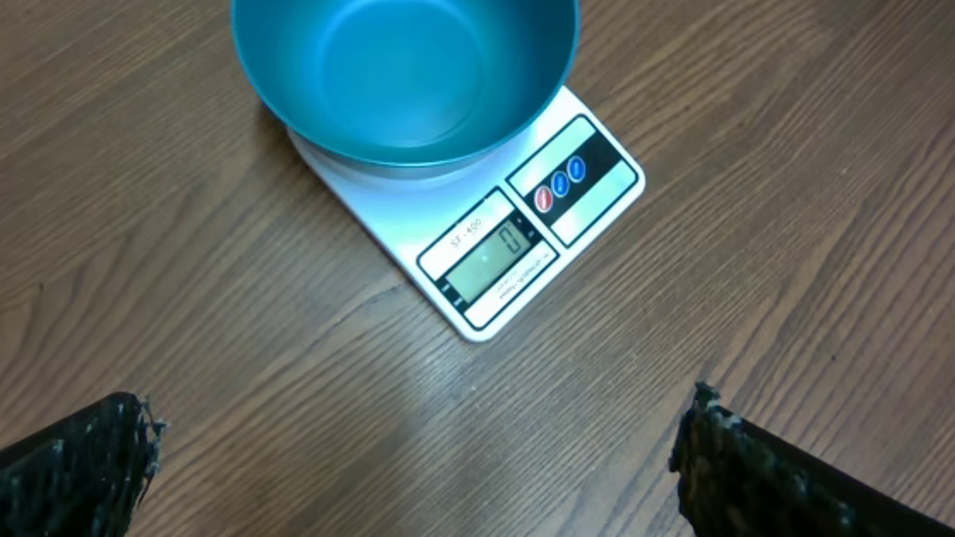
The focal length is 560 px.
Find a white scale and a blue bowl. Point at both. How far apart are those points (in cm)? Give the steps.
White scale: at (483, 228), depth ≈ 32.4 cm
Blue bowl: at (408, 17), depth ≈ 33.2 cm
Offset in the image plane ≈ 13.3 cm
Depth offset = 33.2 - 32.4 = 0.8 cm
Straight-line distance = √(offset in the image plane² + depth offset²) = √(13.3² + 0.8²) = 13.3 cm
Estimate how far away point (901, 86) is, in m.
0.385
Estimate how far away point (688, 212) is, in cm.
35.4
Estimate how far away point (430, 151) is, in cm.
31.3
